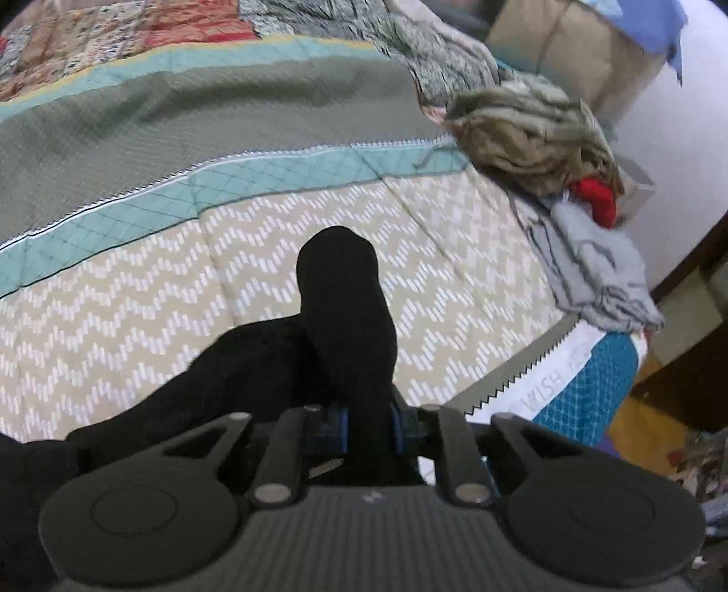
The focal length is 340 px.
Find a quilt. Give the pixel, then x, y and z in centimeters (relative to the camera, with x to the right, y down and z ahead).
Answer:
(227, 291), at (-12.6, -2.3, 27.4)

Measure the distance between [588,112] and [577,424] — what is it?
44.5 centimetres

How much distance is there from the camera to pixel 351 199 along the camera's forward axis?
14.88 inches

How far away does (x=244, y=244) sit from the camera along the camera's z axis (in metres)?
0.302

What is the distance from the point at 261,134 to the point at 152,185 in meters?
0.168

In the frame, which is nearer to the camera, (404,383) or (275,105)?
(404,383)

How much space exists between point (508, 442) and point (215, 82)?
575mm

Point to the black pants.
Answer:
(336, 318)

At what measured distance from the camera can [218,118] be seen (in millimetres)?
400

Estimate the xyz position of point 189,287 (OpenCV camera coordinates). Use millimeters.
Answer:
(-163, -28, 268)

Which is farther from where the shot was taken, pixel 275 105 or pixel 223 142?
pixel 275 105

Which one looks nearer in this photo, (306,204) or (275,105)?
(306,204)

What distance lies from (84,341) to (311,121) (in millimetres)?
429

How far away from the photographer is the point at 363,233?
34.8cm

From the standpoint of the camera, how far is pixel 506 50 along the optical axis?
623mm

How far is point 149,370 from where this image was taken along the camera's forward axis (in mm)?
219

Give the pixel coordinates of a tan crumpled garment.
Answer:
[532, 136]

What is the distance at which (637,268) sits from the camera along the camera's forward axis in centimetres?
40.2

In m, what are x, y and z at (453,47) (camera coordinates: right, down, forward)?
(0.196, -0.665, 0.624)

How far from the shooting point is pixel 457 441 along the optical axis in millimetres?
83
